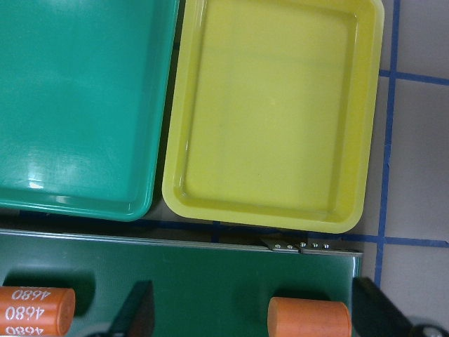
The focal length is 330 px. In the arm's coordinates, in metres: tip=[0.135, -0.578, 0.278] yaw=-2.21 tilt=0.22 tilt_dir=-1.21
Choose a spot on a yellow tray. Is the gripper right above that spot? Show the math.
Yellow tray: at (273, 110)
Where the gripper would land: (211, 227)
Gap right in the image ≈ 0.088 m
Gap up in the image ≈ 0.156 m
Image right, in the arm's axes = (cos(yaw), sin(yaw)) = (cos(-2.21), sin(-2.21)) = (-0.597, -0.803)
Image up, in the arm's axes = (-sin(yaw), cos(yaw)) = (0.803, -0.597)
Move = gap right · image right + gap up · image up = 0.088 · (-0.597, -0.803) + 0.156 · (0.803, -0.597) = (0.073, -0.164) m
Goal = tip + move = (0.135, -0.578) + (0.073, -0.164) = (0.208, -0.742) m
Length of the move = √(0.073² + (-0.164)²) = 0.180 m
Lined up (within 0.02 m)? 0.180 ≥ 0.02, so no
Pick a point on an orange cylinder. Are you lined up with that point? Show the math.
Orange cylinder: at (31, 312)
Where the gripper would land: (211, 227)
Gap right in the image ≈ -0.188 m
Gap up in the image ≈ -0.070 m
Image right, in the arm's axes = (cos(yaw), sin(yaw)) = (cos(-2.21), sin(-2.21)) = (-0.597, -0.803)
Image up, in the arm's axes = (-sin(yaw), cos(yaw)) = (0.803, -0.597)
Move = gap right · image right + gap up · image up = -0.188 · (-0.597, -0.803) + (-0.070) · (0.803, -0.597) = (0.056, 0.193) m
Goal = tip + move = (0.135, -0.578) + (0.056, 0.193) = (0.191, -0.385) m
Length of the move = √(0.056² + 0.193²) = 0.201 m
Lined up (within 0.02 m)? 0.201 ≥ 0.02, so no
